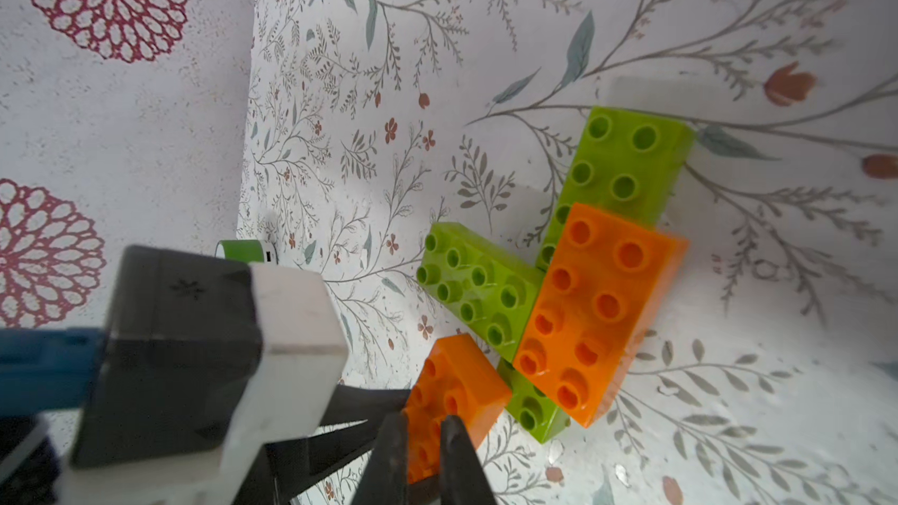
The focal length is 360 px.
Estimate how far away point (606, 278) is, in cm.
11.1
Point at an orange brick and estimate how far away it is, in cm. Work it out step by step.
Pixel: (616, 262)
Endpoints: (560, 406), (631, 223)
Apparent size = √((631 − 560)² + (406 − 223)²) = 196 px
Actual size ≈ 6.1 cm
Distance = focal length × actual size ÷ apparent size = 360 × 6.1 ÷ 196 = 11.2 cm
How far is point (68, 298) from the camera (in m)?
0.544
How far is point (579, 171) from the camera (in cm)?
13.6
